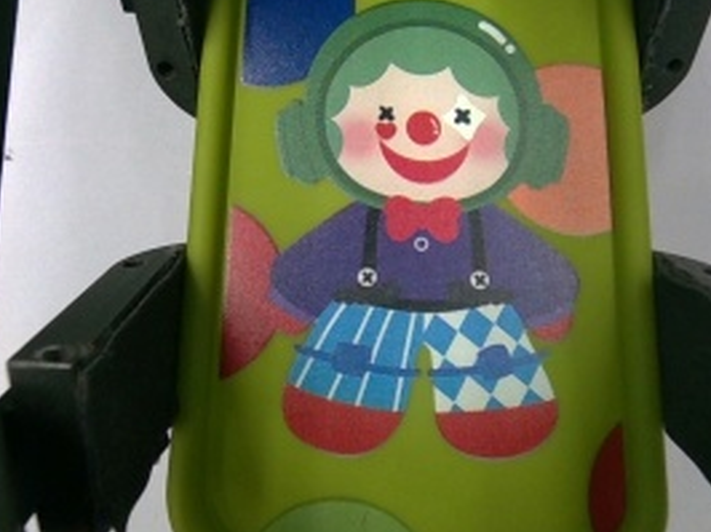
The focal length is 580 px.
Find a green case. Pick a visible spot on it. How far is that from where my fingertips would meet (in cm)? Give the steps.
Where the fingertips would meet: pixel (401, 269), depth: about 11.2 cm
Green case: pixel (420, 386), depth: about 7.9 cm
Ahead = object depth - fingertip depth = 7.9 - 11.2 = -3.3 cm
Right of the fingertips: about 0.0 cm
Down from the fingertips: about 1.4 cm
Distance = sqrt(ahead^2 + right^2 + down^2) = sqrt((-3.3)^2 + 0.0^2 + 1.4^2) = 3.6 cm
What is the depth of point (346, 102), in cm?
8.7
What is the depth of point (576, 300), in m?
0.08
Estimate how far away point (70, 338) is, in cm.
6.1
